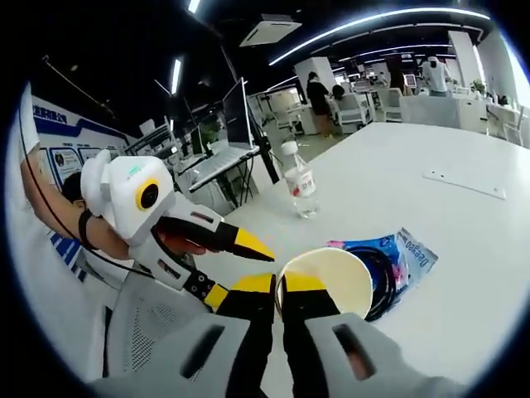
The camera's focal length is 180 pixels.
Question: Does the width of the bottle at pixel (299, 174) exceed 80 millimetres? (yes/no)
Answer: No.

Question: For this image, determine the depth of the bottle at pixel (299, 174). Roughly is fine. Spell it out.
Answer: Three hundred forty-five millimetres.

